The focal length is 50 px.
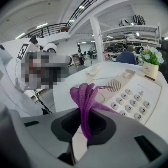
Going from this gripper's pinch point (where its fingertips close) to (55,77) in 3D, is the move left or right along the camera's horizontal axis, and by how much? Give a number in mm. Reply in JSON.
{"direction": "left", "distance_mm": 92}

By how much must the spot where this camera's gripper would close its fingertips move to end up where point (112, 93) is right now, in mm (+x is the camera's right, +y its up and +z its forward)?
(85, 25, 23)

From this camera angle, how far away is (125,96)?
0.10 meters

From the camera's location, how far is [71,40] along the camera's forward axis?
144.78 inches

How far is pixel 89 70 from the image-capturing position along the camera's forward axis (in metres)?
0.47

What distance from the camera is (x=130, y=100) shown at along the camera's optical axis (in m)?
0.09

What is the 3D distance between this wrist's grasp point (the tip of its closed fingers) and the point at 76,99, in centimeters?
2.1

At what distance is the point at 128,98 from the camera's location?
0.10m

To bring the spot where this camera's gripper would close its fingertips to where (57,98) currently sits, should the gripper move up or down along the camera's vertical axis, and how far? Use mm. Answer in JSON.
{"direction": "down", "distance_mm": 24}

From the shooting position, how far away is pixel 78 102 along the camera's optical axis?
0.331ft

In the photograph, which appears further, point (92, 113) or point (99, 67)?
point (99, 67)

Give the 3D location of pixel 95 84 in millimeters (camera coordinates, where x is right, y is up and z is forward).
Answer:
(58, -3, 255)

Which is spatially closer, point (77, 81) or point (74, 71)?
point (77, 81)

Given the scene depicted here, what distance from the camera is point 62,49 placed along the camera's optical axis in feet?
12.37

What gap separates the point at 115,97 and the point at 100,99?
0.139ft

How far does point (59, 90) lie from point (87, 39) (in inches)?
235.12

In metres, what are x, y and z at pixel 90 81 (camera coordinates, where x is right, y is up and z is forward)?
(0.039, 0.016, 0.286)

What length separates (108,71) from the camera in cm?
34.0

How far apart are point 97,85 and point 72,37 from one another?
17.752 ft

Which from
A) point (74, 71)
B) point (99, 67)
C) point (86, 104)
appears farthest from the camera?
point (74, 71)

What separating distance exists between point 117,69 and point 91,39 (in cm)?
608.2

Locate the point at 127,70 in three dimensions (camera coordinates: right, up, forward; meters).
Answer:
(0.178, 0.054, 0.159)

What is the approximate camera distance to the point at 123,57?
2.557 feet

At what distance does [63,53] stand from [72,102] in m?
5.11

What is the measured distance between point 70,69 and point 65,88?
3974 millimetres

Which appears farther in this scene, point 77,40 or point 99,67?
point 77,40

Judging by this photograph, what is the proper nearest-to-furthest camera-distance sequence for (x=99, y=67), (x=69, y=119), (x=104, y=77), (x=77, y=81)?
(x=69, y=119), (x=104, y=77), (x=77, y=81), (x=99, y=67)
